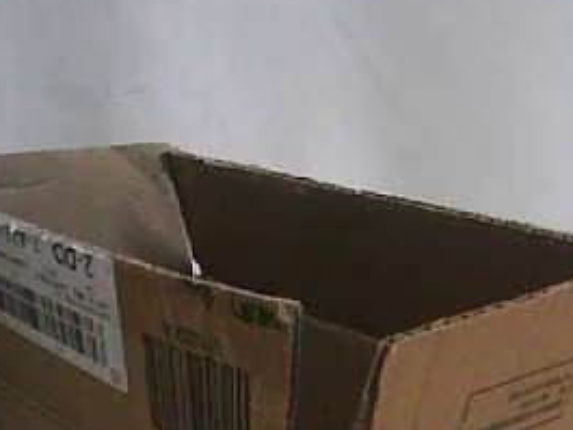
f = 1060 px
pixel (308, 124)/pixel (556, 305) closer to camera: Pixel (556, 305).
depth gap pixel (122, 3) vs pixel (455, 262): 278 millimetres.
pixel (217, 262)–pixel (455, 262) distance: 127 millimetres.
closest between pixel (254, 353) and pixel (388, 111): Pixel (254, 353).
